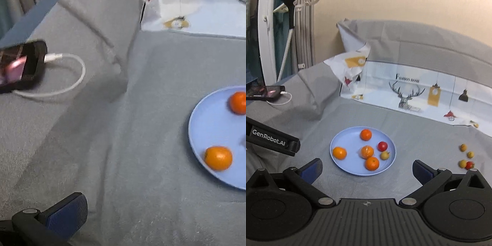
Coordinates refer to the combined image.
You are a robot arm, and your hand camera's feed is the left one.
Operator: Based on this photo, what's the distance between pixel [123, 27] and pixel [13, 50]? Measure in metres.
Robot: 0.198 m.
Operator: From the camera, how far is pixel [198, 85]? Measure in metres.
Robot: 0.466 m.
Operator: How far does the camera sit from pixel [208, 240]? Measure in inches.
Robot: 11.6 in.
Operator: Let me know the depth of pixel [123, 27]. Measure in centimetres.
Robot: 43.7 cm.
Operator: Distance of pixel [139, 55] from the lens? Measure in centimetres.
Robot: 53.7 cm.
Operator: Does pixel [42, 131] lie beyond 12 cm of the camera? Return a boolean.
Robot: True
